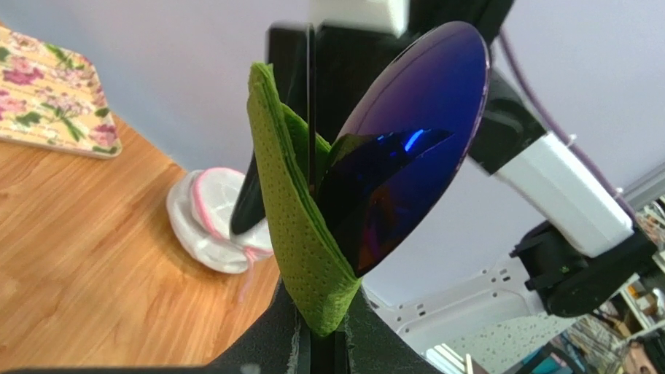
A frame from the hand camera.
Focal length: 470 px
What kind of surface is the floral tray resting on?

It is resting on a light brown wooden tabletop.

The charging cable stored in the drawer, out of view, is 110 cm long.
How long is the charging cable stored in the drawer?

The charging cable is 110 cm long.

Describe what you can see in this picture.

A green cloth and a shiny blue-purple lens-like object are held up in front of the camera, with a wooden table, a floral tray, a white pouch with pink trim, a white plastic basket and a black and white robot arm behind them.

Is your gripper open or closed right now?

My gripper is closed on something.

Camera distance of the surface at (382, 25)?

268 millimeters

